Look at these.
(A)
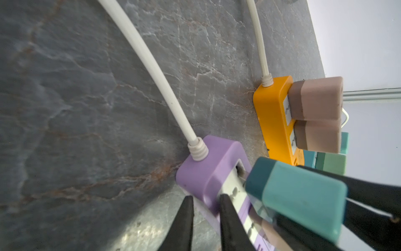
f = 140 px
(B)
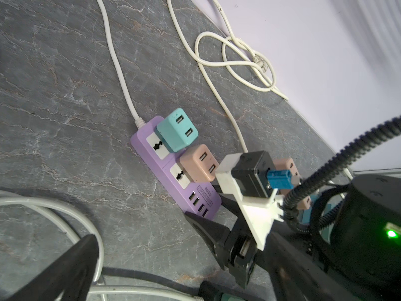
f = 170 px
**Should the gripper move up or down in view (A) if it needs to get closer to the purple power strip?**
up

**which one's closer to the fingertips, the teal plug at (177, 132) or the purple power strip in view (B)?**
teal plug

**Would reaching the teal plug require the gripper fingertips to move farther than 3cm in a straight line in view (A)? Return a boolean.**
true

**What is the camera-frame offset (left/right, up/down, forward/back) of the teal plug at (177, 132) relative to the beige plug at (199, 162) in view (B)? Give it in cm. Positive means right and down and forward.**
-2.5, -3.3, -0.6

